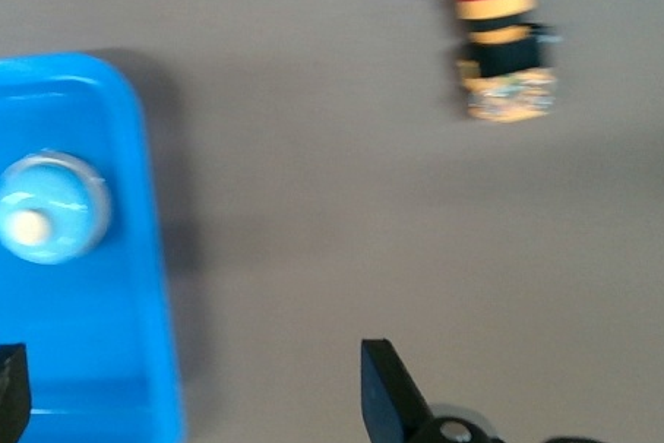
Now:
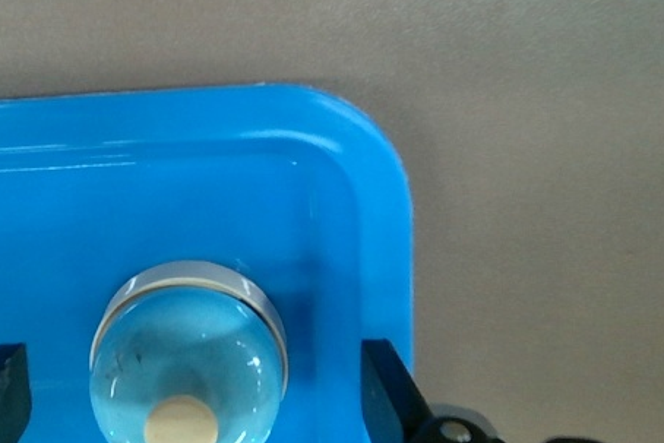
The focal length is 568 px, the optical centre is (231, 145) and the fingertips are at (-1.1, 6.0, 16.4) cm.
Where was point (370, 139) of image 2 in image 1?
[113, 81]
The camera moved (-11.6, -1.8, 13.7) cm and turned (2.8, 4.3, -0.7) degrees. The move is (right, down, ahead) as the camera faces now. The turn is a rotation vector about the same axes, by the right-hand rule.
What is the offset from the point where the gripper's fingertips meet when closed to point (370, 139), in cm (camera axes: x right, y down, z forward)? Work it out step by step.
Match in image 1: (113, 81)
Lens distortion: small
Corrected for the turn = (113, 81) rotated by (-2.8, -4.3, 0.7) degrees = (69, 106)
Disparity in x = 69 − 370 = -301 px
Pixels from centre = 69 − 231 = -162 px
Depth = (focal length × move right − pixels from centre × move ahead) / disparity = (568 × (-11.6) − (-162) × 13.7) / (-301) = (-6588.8 − (-2219.4)) / (-301) = -4369.4 / (-301) = 14.5 cm
Right of the camera = (x − centre x) × depth / focal length = (370 − 231) × 14.5 / 568 = 3.5 cm
Down from the camera = (y − centre y) × depth / focal length = (139 − 145) × 14.5 / 568 = -0.2 cm
From the fingertips = (right, down, depth) − fingertips = (3.5, -0.2, 14.5) − (-1.1, 6.0, 16.4) = (4.6, -6.2, -1.9) cm
Would closing now pinch that exact spot? no
